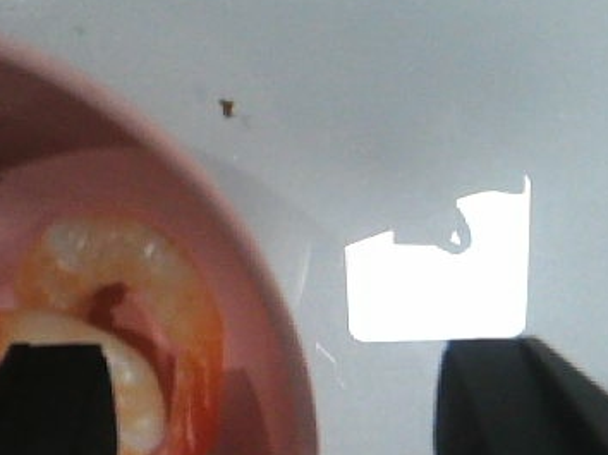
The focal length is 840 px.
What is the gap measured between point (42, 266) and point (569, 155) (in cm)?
11.3

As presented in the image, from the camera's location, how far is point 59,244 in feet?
0.560

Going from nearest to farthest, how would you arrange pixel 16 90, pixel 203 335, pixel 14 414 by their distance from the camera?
1. pixel 14 414
2. pixel 16 90
3. pixel 203 335

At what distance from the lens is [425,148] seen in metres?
0.183

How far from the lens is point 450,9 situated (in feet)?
0.575

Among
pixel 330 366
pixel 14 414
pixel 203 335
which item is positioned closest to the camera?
pixel 14 414

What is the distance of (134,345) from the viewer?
17.4cm

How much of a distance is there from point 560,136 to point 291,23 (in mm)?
62

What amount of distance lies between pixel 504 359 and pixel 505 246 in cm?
8.6

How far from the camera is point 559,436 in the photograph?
93 mm

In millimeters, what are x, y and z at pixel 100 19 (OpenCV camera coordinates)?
(-42, -42, 169)

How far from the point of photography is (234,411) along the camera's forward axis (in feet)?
0.565

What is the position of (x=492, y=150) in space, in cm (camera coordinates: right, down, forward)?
(4.0, -1.7, 18.4)

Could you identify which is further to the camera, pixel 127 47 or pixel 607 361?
pixel 607 361

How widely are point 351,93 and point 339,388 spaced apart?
0.224 feet

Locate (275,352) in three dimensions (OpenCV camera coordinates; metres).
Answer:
(-0.005, 0.024, 0.162)

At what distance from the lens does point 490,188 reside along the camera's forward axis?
18.6 cm

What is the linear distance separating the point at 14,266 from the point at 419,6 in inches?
3.97

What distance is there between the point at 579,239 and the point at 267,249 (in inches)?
2.69

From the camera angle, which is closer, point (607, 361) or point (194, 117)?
point (194, 117)

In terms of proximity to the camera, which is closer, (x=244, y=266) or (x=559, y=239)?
(x=244, y=266)

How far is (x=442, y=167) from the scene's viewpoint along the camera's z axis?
0.604 feet

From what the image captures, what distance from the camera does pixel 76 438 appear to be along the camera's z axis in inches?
3.57
